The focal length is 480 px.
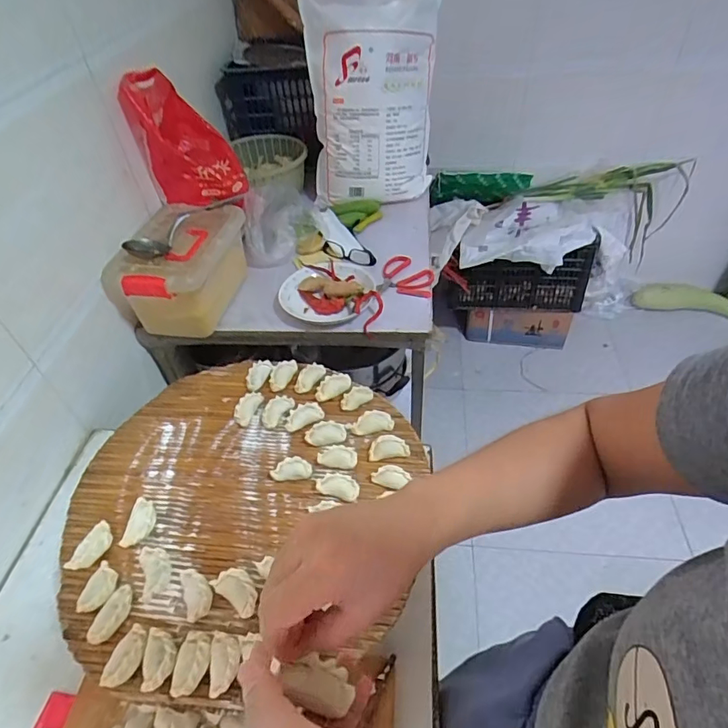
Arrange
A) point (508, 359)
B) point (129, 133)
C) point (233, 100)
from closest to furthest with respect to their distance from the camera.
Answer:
point (129, 133)
point (233, 100)
point (508, 359)

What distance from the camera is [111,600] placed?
0.531m

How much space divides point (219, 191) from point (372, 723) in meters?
1.027

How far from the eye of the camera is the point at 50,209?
32.25 inches

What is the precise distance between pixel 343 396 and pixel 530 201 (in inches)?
53.54

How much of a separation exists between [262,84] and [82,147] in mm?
701

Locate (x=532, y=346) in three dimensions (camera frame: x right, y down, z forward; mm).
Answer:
(676, -72, 1942)

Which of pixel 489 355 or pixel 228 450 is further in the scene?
pixel 489 355

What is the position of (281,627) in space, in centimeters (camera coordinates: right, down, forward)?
(-4.5, 14.4, 26.3)

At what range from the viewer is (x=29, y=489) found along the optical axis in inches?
28.92

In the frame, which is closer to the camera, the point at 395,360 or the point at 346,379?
the point at 346,379

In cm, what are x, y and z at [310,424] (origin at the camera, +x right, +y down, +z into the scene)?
(-7.7, 8.6, 69.5)

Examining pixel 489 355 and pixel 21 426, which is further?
pixel 489 355

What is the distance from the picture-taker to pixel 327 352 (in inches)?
44.72

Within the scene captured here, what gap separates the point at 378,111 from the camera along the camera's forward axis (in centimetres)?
116.2

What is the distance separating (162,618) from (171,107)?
103.8 centimetres

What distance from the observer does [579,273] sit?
1.670 meters

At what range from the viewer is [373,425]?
67.8cm

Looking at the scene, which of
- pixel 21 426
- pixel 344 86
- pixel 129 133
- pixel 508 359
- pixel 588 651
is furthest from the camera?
pixel 508 359

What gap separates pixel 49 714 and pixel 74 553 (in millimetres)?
201

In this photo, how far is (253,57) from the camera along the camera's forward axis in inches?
56.12

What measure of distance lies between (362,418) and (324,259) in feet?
1.910

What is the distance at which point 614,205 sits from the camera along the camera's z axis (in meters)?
1.668
